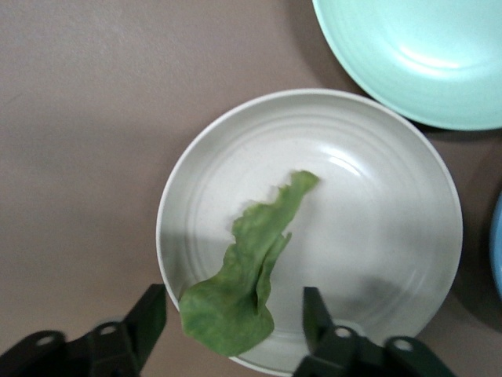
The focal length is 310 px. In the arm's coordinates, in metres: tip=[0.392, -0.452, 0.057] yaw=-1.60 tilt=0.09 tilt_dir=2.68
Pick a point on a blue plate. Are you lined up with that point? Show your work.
Blue plate: at (424, 56)
Where the gripper would land: (239, 278)
Gap right in the image ≈ 0.117 m
Gap up in the image ≈ 0.137 m
Image right, in the arm's axes = (cos(yaw), sin(yaw)) = (cos(-1.60), sin(-1.60)) = (-0.029, -1.000)
Image up, in the arm's axes = (-sin(yaw), cos(yaw)) = (1.000, -0.029)
Move = gap right × image right + gap up × image up = 0.117 × (-0.029, -1.000) + 0.137 × (1.000, -0.029) = (0.134, -0.121) m
New position = tip + move = (0.392, -0.452) + (0.134, -0.121) = (0.526, -0.573) m
Length of the move = √(0.134² + (-0.121)²) = 0.181 m
Lined up (within 0.02 m)? 0.181 ≥ 0.02, so no
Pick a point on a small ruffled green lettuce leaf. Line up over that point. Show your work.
Small ruffled green lettuce leaf: at (223, 312)
Where the gripper would land: (239, 278)
Gap right in the image ≈ -0.010 m
Gap up in the image ≈ -0.020 m
Image right, in the arm's axes = (cos(yaw), sin(yaw)) = (cos(-1.60), sin(-1.60)) = (-0.029, -1.000)
Image up, in the arm's axes = (-sin(yaw), cos(yaw)) = (1.000, -0.029)
Move = gap right × image right + gap up × image up = -0.010 × (-0.029, -1.000) + (-0.020) × (1.000, -0.029) = (-0.020, 0.011) m
New position = tip + move = (0.392, -0.452) + (-0.020, 0.011) = (0.372, -0.441) m
Length of the move = √((-0.020)² + 0.011²) = 0.023 m
Lined up before the move (within 0.02 m)? 0.023 ≥ 0.02, so no
